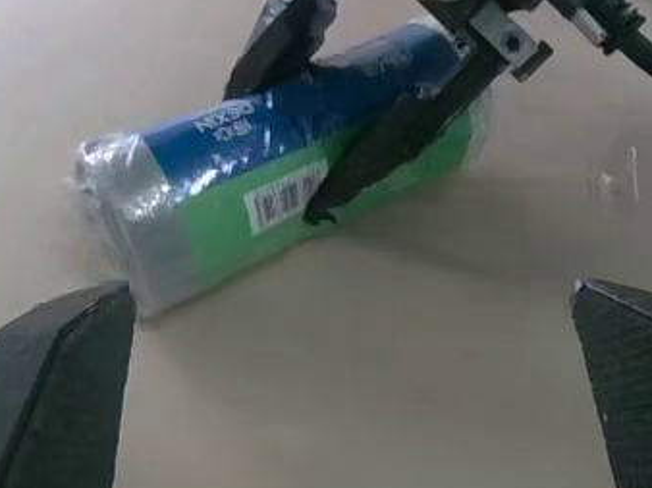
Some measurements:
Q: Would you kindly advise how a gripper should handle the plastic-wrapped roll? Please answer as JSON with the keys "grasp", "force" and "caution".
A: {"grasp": "close across the roll near its middle", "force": "gentle but firm", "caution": "avoid tearing the thin plastic wrap"}
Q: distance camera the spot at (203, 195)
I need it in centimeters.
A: 22.2 cm
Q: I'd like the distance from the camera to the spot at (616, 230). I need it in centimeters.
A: 28.0 cm
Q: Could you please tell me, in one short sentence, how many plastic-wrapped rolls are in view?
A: There is one plastic-wrapped roll in view.
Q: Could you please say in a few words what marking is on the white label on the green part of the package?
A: A black-and-white barcode
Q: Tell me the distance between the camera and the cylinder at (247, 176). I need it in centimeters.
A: 23.0 cm
